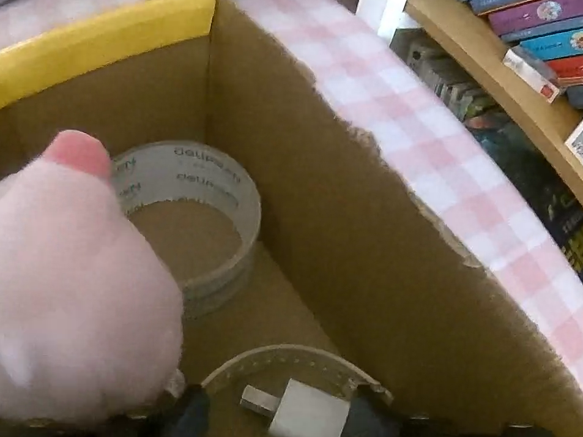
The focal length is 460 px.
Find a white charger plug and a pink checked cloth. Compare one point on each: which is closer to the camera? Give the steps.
White charger plug: at (308, 418), depth: about 17.9 cm
Pink checked cloth: at (415, 124), depth: about 31.4 cm
Comparison: 17.9 < 31.4
Answer: white charger plug
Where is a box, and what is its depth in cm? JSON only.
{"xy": [353, 222], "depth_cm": 15.7}
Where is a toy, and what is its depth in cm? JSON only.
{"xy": [48, 302], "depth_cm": 9.7}
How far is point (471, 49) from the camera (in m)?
0.320
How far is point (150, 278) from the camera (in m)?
0.117
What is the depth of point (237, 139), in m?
0.208
